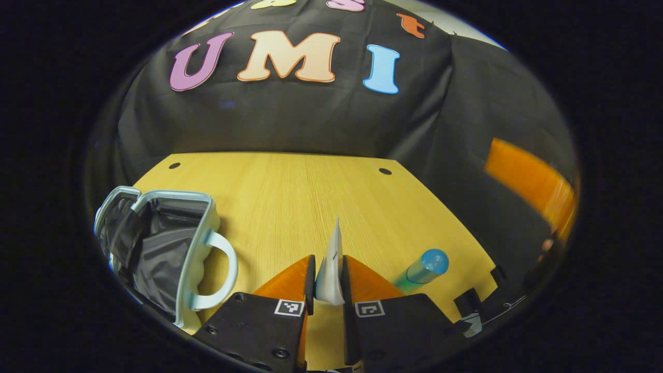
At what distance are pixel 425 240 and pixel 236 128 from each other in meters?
0.738

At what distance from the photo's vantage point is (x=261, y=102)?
47.9 centimetres

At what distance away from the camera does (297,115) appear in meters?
0.543

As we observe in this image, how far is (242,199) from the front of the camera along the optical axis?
1.148 feet

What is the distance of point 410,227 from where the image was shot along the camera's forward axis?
0.359 metres

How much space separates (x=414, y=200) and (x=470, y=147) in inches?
16.58

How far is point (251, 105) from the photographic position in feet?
1.567

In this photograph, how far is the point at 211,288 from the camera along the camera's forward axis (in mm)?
153

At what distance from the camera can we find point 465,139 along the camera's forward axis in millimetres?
522

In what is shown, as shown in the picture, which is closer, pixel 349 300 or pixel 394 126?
pixel 349 300

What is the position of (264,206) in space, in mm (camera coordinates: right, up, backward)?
(-150, -40, -345)

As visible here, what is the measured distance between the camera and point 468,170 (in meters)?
0.534

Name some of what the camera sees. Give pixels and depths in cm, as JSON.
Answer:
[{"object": "suitcase handle", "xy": [220, 274], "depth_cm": 18.1}, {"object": "wooden table", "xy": [290, 197], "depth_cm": 39.0}]

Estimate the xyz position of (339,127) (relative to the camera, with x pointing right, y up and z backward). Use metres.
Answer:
(0.029, 0.278, -0.604)

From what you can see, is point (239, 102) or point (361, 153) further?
point (361, 153)

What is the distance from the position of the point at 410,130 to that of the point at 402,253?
0.612 metres

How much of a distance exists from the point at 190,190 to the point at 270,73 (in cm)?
49.5
